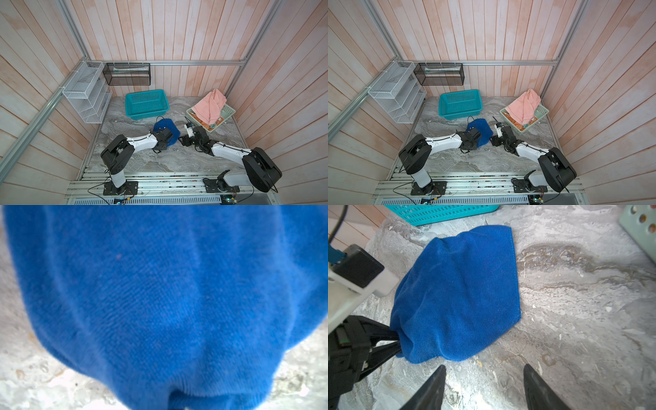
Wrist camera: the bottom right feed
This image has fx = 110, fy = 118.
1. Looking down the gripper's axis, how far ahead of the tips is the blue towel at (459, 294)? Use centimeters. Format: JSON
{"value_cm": 11}
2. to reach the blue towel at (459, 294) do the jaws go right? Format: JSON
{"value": false}
